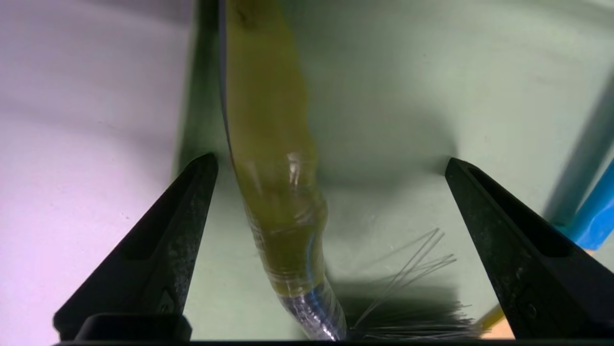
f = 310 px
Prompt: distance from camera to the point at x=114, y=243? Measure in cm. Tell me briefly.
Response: Roughly 14.3 cm from the viewpoint.

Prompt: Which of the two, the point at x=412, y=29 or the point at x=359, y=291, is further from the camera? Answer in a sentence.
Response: The point at x=359, y=291 sits farther back.

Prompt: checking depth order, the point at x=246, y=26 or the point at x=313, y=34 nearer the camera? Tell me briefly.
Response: The point at x=246, y=26, I think.

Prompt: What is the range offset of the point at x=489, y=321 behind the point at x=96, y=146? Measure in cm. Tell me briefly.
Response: About 2.8 cm.

